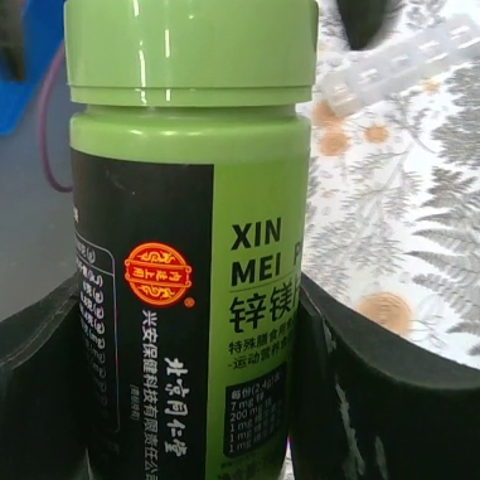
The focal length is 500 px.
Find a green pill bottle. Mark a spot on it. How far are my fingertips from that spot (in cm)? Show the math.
Where the fingertips would meet: pixel (191, 270), depth ≈ 14.9 cm
Green pill bottle: pixel (190, 78), depth ≈ 7.7 cm
Forward = object depth − fingertip depth = 7.7 − 14.9 = -7.2 cm
Right of the fingertips ≈ 0.1 cm
Down from the fingertips ≈ -3.9 cm
Total distance = √(forward² + right² + down²) = √((-7.2)² + 0.1² + (-3.9)²) = 8.2 cm
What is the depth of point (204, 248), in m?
0.085
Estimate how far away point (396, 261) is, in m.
0.385
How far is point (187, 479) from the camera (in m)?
0.097
